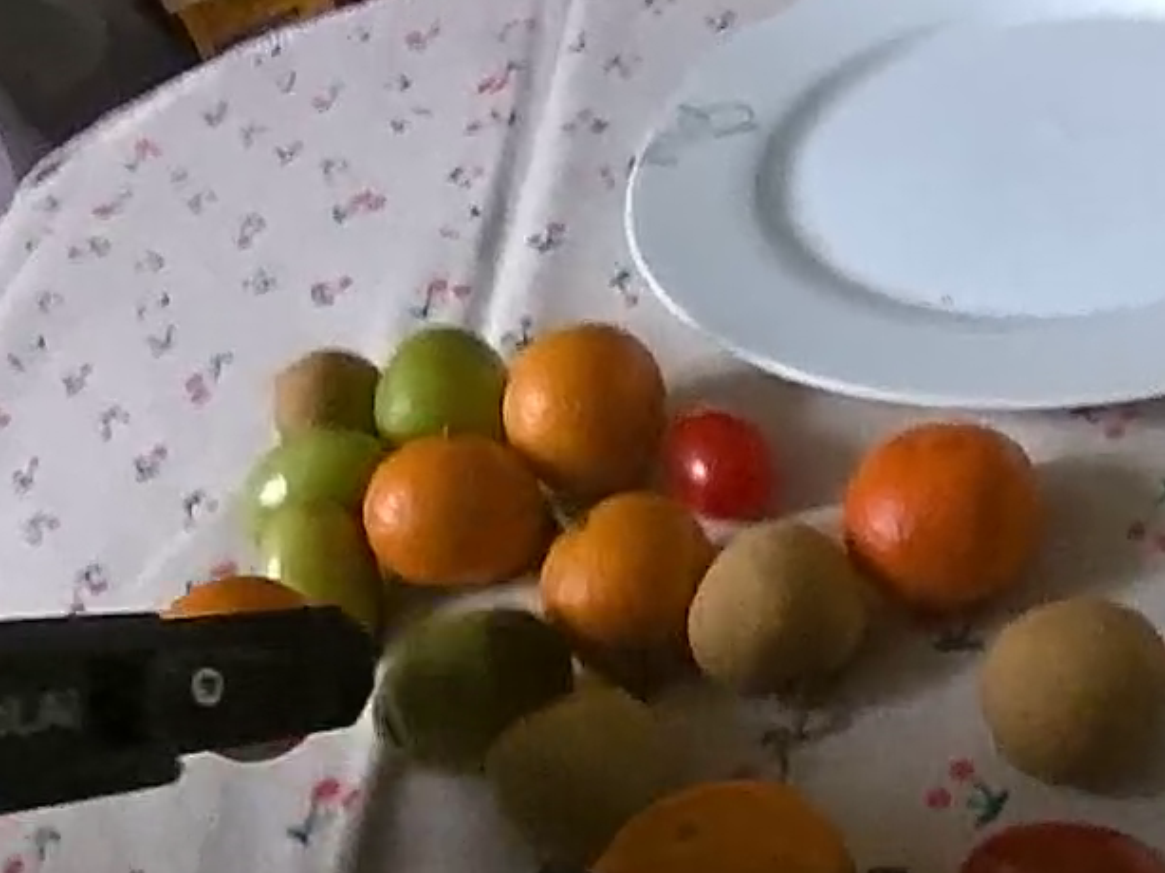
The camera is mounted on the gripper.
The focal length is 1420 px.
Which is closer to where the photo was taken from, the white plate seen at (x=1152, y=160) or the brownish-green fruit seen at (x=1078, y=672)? That's the brownish-green fruit.
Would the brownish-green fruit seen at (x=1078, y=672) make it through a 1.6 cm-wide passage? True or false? false
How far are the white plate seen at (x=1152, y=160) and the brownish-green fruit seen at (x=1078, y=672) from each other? Looks like 16.0 cm.
